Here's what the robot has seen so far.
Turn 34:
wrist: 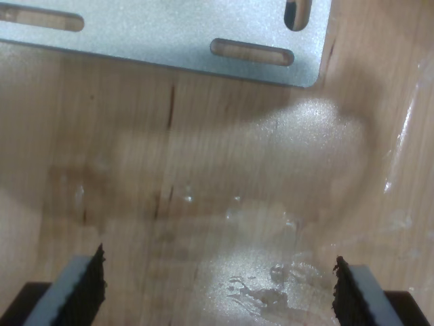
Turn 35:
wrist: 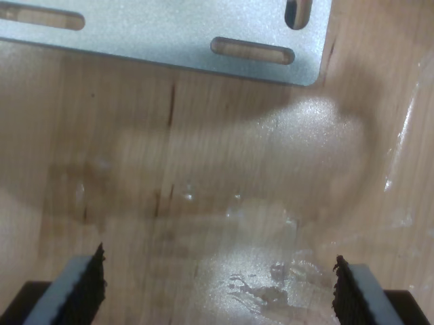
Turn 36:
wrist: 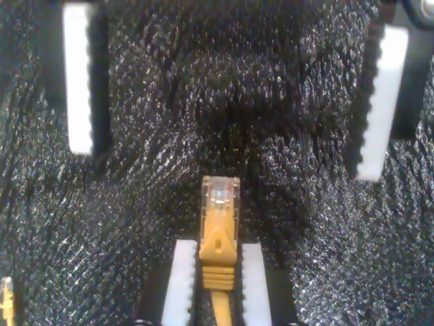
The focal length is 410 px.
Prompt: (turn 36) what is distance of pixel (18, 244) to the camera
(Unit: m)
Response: 0.408 metres.

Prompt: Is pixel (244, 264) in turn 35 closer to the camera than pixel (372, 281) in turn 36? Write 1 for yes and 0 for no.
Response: 1

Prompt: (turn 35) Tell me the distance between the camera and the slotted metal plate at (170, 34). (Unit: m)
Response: 0.152 metres.

